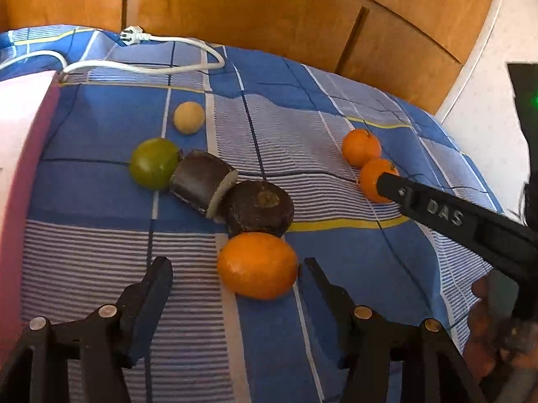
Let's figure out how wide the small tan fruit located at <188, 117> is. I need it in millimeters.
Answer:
27
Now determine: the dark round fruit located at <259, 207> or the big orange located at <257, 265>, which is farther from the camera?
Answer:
dark round fruit
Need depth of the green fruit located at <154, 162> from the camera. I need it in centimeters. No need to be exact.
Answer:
14
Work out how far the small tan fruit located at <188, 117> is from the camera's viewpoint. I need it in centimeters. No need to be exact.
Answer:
19
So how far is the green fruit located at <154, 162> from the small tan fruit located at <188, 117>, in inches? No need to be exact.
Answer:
3
